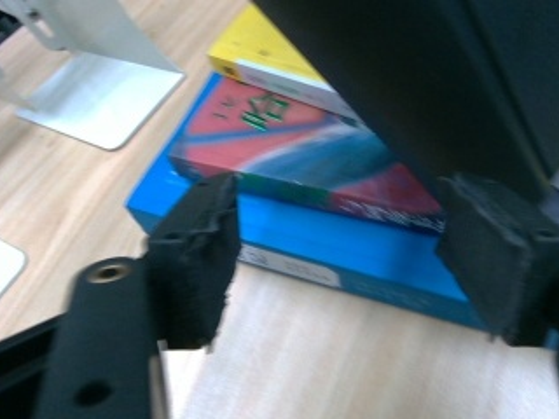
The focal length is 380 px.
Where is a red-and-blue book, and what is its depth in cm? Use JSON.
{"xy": [311, 161], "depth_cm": 16.9}
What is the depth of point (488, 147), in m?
0.109
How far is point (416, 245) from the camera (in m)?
0.159
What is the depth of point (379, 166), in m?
0.161
